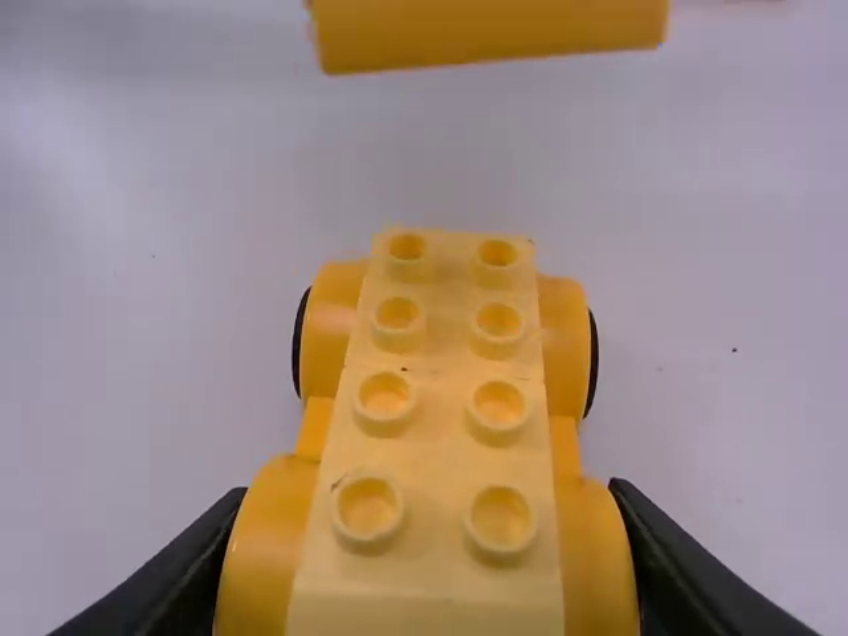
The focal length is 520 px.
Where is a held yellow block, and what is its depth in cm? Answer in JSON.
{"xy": [489, 28], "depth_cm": 4.6}
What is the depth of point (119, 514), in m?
0.10
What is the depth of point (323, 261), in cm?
15.6
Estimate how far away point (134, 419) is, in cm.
11.8
